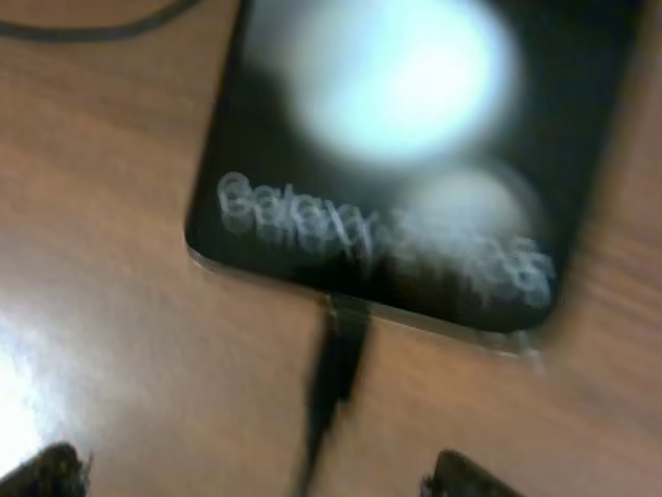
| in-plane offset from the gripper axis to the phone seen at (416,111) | Right by 1.2in, up by 2.4in. |
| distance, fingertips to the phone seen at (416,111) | 2.9in. |
